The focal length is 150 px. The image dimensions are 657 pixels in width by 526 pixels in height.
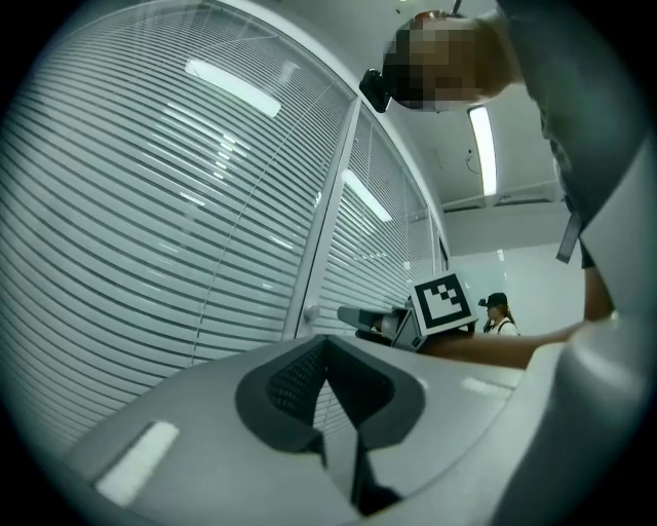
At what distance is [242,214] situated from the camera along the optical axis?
24.7 centimetres

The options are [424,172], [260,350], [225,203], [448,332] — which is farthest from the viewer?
[424,172]

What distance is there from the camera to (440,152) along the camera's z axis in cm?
145.2

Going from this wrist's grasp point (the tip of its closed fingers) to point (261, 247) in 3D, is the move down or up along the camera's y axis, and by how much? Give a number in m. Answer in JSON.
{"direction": "up", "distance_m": 0.080}

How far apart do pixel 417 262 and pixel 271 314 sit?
84.7cm

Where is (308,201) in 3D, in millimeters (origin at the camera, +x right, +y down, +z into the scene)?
(-48, -142, 352)

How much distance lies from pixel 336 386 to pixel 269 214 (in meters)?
0.290

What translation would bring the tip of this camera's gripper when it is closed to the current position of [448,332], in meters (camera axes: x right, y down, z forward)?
(0.120, 0.023, 0.024)

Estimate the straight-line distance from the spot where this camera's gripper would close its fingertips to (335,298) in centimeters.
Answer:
26.5

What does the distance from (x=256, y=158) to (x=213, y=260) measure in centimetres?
21.9

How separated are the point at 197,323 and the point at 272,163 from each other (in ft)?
1.085

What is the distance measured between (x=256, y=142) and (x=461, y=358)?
0.483 m

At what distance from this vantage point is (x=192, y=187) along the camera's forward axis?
0.612ft

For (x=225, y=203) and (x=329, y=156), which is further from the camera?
(x=329, y=156)

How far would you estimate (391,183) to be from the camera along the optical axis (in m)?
0.724

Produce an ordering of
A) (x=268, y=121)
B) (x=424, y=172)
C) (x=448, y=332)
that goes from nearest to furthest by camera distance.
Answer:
(x=448, y=332), (x=268, y=121), (x=424, y=172)

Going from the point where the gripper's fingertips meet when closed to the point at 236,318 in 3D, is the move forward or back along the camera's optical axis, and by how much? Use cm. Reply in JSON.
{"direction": "forward", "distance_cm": 11.5}

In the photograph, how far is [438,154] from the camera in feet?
4.879

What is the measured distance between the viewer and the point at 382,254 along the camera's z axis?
554 millimetres

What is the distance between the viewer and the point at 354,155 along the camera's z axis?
20.21 inches

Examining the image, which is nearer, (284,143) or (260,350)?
(260,350)

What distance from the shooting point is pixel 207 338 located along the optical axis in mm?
188

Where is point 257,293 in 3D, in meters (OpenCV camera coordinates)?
(-0.126, 0.056, 0.255)

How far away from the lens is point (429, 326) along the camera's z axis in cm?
13.8

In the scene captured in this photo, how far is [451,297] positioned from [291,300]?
262 mm

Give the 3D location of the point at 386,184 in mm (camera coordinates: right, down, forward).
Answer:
(277, -372, 676)

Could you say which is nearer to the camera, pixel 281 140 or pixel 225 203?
pixel 225 203
